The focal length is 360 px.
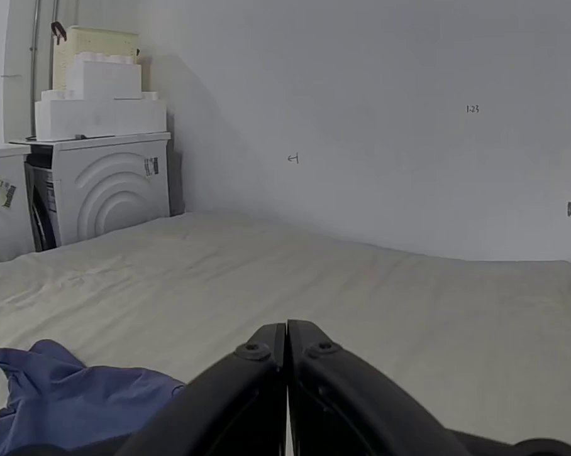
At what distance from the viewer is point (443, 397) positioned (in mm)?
482

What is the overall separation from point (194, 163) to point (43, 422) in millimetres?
1375

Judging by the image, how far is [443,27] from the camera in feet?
3.023

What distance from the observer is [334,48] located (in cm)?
113.5

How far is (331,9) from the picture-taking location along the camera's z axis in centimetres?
109.5

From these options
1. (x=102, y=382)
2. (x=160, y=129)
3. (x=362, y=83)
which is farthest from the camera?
(x=160, y=129)

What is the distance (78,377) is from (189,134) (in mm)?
1324

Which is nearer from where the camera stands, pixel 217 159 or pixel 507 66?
pixel 507 66

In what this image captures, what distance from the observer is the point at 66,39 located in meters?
1.223

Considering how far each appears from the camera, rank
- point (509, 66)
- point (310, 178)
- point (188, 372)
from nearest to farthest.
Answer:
point (188, 372)
point (509, 66)
point (310, 178)

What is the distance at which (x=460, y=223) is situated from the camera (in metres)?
1.063

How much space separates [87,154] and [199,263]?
0.644 meters

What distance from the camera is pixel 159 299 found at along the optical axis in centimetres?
78.2

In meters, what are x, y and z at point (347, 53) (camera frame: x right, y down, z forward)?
(0.215, -0.596, 1.116)

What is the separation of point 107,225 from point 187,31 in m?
0.968

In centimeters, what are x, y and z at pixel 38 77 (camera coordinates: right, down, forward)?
(-142.8, -79.8, 159.9)

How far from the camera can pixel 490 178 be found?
977mm

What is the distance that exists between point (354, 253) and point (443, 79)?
613mm

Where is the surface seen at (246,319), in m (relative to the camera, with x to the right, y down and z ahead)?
(-0.079, 0.190, 0.725)

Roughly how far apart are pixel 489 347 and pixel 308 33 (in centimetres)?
114.9

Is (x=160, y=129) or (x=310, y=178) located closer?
(x=310, y=178)

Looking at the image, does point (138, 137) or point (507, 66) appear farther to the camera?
point (138, 137)

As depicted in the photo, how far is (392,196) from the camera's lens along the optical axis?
1167 mm
